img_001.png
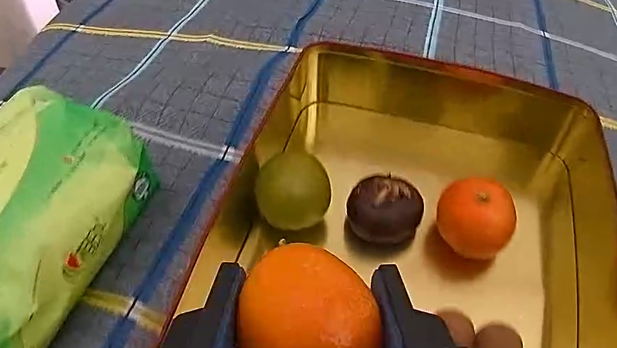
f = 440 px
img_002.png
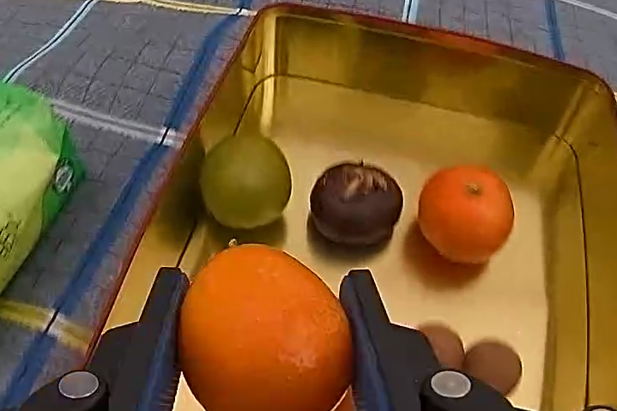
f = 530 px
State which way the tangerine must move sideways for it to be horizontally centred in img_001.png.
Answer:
left
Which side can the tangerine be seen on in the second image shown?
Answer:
right
